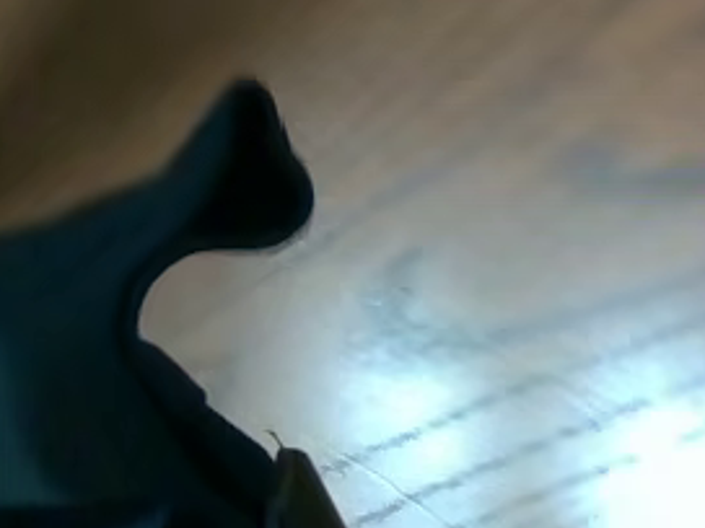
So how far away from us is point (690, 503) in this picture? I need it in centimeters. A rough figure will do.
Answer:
28
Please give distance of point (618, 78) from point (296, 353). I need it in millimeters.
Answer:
128
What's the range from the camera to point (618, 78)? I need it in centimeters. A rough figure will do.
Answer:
24
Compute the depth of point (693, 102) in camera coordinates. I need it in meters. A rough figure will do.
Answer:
0.24
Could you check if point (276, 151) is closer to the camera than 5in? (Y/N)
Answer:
N
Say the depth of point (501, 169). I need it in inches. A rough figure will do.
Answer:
10
